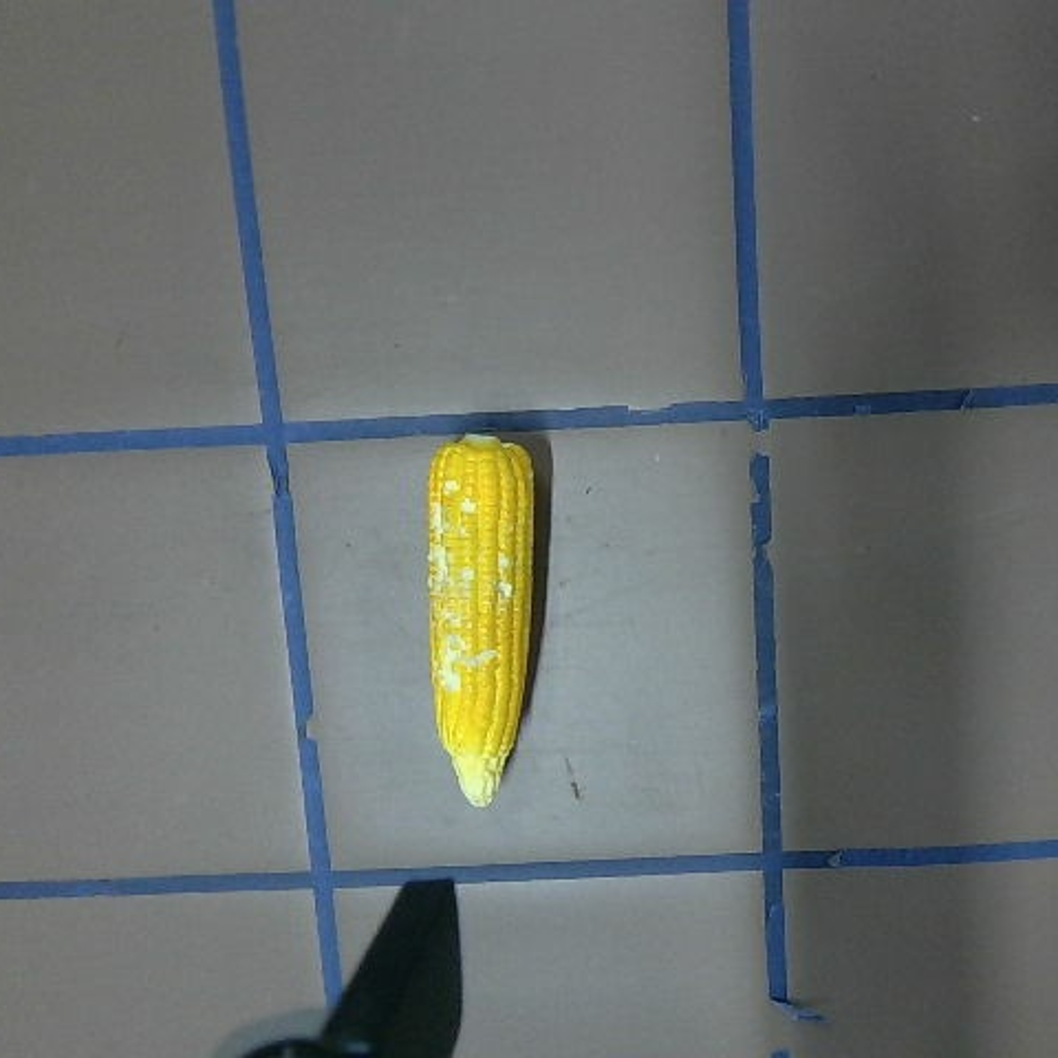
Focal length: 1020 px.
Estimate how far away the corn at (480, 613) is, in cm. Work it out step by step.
Real span ≈ 18.1 cm
Edge pixels: (480, 437), (480, 805)
Span in the image = 805 - 437 = 368 px
Distance = focal length · real span / span in the image = 1020 · 18.1 / 368 = 50.2 cm
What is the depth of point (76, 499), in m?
0.51
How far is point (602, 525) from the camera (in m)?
0.51
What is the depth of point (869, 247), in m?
0.49
